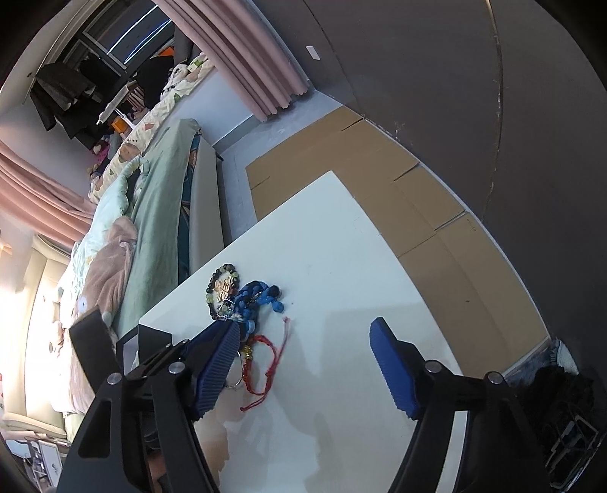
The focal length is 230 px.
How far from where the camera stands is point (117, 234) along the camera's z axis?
0.56m

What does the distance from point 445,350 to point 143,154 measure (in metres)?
1.97

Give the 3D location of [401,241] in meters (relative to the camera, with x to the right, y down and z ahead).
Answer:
(0.295, -0.057, 0.663)

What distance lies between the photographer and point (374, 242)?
8.20 inches

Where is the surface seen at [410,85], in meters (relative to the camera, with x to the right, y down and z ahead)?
(0.297, -0.485, 0.461)

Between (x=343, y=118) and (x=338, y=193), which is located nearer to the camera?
(x=338, y=193)

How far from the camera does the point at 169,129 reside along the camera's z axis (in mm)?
1166

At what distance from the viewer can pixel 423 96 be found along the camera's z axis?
45.3 centimetres

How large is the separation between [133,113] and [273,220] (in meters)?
2.49

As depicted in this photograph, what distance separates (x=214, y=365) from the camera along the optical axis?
0.267ft

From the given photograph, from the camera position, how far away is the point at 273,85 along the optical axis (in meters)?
1.18

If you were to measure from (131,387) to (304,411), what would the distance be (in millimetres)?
160

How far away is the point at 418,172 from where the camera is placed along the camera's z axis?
723 millimetres

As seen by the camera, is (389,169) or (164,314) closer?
(164,314)

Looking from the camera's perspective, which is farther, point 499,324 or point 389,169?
point 389,169

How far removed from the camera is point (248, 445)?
183 millimetres

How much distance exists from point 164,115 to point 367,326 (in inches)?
70.30

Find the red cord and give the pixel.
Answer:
[266, 364]
